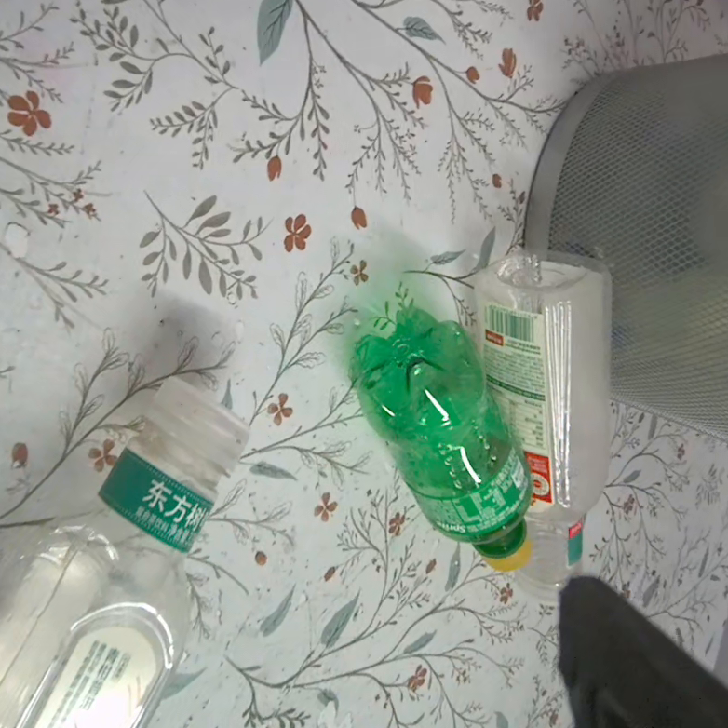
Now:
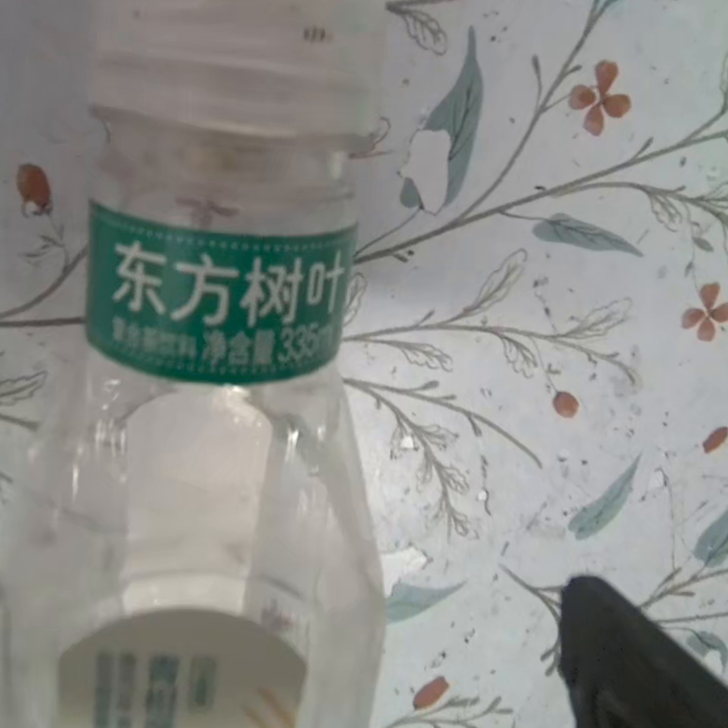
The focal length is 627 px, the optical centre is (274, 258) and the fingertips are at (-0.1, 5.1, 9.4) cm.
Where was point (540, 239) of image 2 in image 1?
[252, 473]
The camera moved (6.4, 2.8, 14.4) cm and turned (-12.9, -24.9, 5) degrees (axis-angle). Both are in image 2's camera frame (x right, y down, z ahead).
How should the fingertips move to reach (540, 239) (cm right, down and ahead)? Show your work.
Match in image 1: (252, 473)
Lens distortion: small, but non-square pixels can throw off triangulation
Depth ≈ 14.2 cm
Right of the camera = (x - centre x) × depth / focal length = (540 - 274) × 14.2 / 627 = 6.0 cm
Down from the camera = (y - centre y) × depth / focal length = (239 - 258) × 14.2 / 627 = -0.4 cm
From the fingertips = (right, down, depth) - fingertips = (6.0, -0.4, 14.2) - (-0.1, 5.1, 9.4) = (6.1, -5.5, 4.8) cm
If I closed now, would that point be between the fingertips? no
